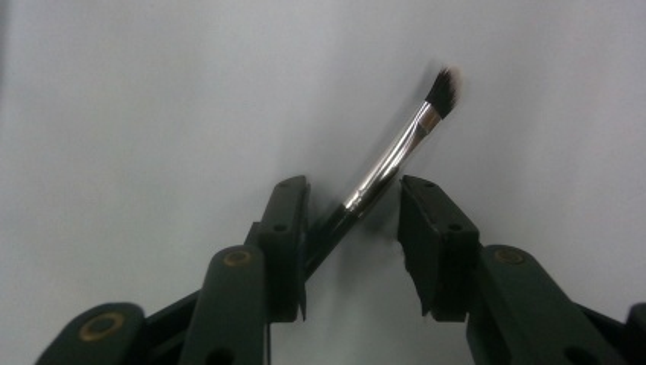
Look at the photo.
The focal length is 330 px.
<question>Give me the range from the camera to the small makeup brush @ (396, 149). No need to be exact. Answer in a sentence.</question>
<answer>The small makeup brush @ (396, 149) sits 4 inches from the camera.</answer>
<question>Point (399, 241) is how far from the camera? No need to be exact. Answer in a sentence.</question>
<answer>Point (399, 241) is at a depth of 4 inches.</answer>
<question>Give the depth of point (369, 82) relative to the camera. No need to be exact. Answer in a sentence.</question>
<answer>In this image, the depth of point (369, 82) is roughly 4 inches.</answer>
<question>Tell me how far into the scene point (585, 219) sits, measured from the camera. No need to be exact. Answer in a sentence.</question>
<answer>The depth of point (585, 219) is 4 inches.</answer>
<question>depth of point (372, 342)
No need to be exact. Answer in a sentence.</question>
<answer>From where the picture was taken, point (372, 342) is about 4 inches away.</answer>
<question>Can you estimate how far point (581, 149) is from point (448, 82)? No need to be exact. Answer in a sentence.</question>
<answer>Measured point to point, point (448, 82) and point (581, 149) are 2 inches apart.</answer>
